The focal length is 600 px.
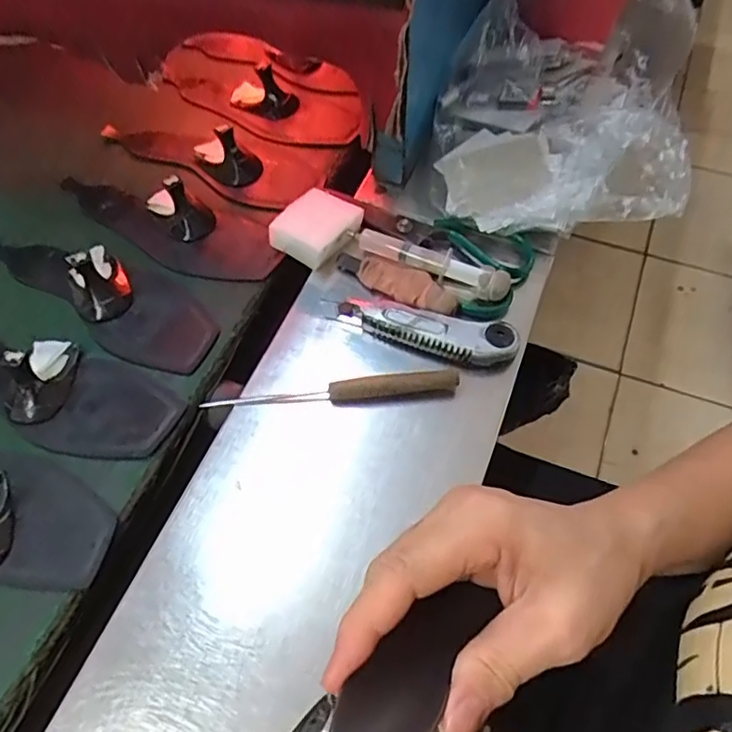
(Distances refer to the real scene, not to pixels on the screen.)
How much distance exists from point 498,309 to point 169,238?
0.327 meters

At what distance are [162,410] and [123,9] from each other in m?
0.381

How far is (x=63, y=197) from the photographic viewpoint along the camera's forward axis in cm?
63.2

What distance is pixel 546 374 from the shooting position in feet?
2.889

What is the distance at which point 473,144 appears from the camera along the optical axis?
0.576 meters

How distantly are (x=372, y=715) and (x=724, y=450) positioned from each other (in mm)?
230

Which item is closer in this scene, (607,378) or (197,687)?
(197,687)

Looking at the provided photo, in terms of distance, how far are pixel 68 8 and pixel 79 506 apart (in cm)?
47.0

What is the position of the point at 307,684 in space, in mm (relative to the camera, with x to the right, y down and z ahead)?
(-36, 194, 364)

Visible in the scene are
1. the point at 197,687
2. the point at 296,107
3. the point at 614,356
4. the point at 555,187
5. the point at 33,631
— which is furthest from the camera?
the point at 614,356

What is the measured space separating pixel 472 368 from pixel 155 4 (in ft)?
1.428

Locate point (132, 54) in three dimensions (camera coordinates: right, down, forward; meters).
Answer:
(-0.232, -0.310, 0.595)

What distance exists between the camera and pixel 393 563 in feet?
0.756

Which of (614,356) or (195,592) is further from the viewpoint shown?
(614,356)

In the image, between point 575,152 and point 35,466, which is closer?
point 35,466

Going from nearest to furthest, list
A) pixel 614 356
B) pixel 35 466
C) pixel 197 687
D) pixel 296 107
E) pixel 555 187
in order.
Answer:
pixel 197 687 → pixel 35 466 → pixel 555 187 → pixel 296 107 → pixel 614 356

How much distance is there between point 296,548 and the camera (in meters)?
0.401

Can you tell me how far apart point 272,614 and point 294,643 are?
22 mm

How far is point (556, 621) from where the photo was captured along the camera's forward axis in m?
0.223

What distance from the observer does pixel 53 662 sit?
0.393 m

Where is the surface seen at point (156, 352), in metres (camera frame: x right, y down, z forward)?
(-0.182, -0.012, 0.519)

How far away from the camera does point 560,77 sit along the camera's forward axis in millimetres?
621

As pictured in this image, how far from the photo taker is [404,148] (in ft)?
1.865
